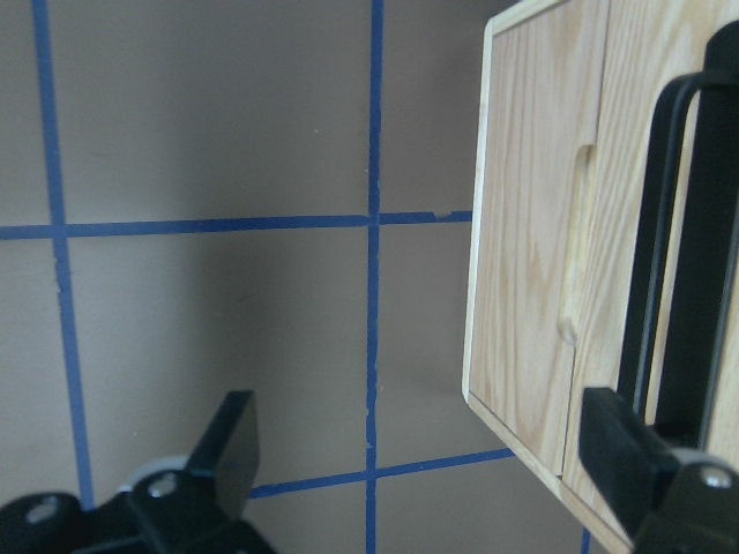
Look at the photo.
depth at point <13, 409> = 413 mm.
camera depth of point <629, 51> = 282 mm.
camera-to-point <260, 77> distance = 411 mm.
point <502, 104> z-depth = 420 mm.
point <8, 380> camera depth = 408 mm.
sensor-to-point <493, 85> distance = 435 mm.
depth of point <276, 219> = 435 mm.
